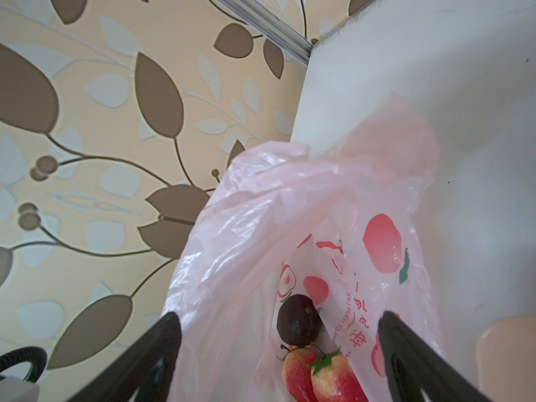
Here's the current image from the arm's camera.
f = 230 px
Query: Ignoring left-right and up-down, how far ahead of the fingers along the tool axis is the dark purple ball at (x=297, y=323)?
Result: 13.5 centimetres along the approach axis.
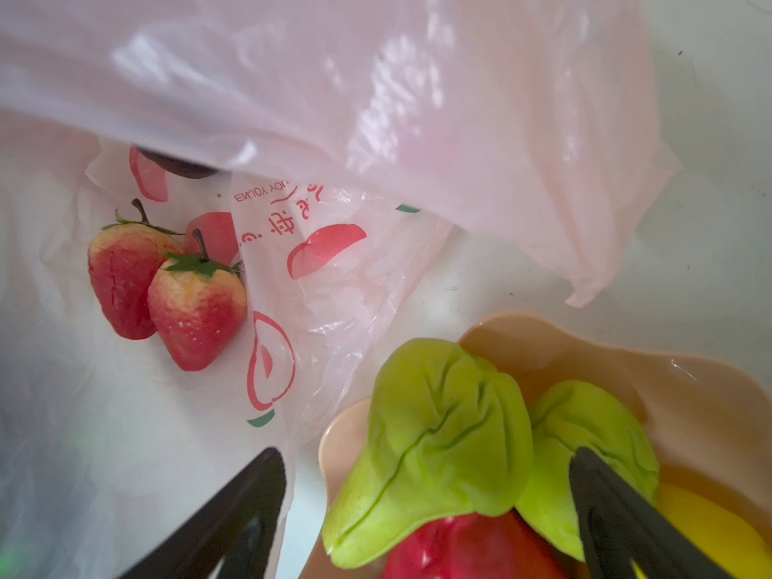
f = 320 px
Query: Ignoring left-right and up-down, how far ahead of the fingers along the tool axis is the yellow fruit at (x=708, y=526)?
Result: 1.2 centimetres along the approach axis.
